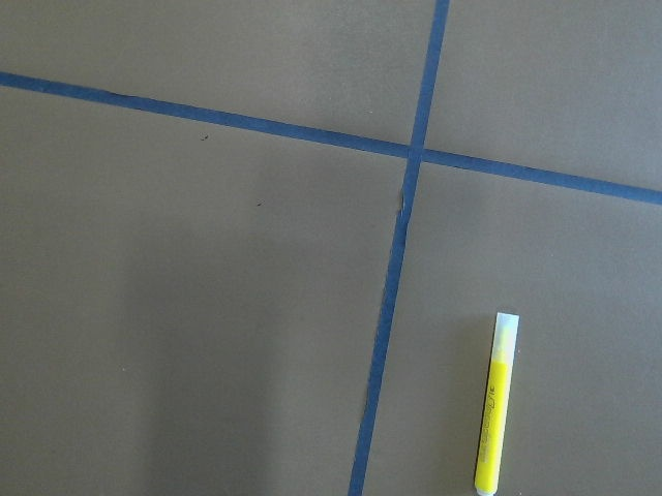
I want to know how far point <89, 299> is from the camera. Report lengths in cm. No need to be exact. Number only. 36
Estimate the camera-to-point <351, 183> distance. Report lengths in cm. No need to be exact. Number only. 36
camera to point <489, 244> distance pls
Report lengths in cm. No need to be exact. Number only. 36
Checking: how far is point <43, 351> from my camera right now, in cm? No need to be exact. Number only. 35
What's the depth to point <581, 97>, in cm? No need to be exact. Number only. 37
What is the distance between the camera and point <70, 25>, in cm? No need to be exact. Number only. 37
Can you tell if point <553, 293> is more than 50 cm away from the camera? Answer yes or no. no
